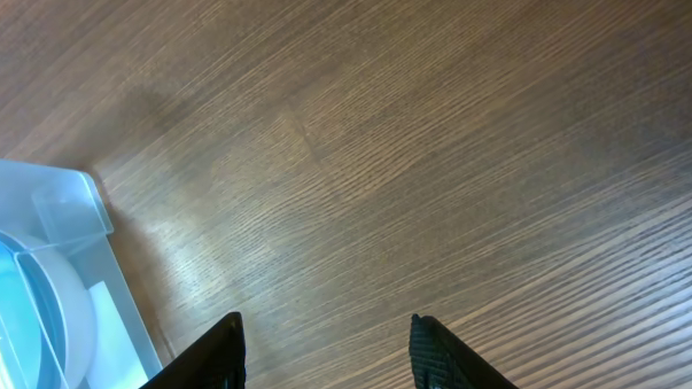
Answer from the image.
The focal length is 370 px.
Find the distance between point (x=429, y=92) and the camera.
Around 0.290 m
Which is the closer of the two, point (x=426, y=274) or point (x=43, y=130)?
Point (x=426, y=274)
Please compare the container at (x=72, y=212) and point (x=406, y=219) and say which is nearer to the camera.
Point (x=406, y=219)
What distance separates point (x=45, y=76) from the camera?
Around 0.368 m
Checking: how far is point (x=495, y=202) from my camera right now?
Around 0.282 m
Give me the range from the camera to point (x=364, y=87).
Around 0.300 m
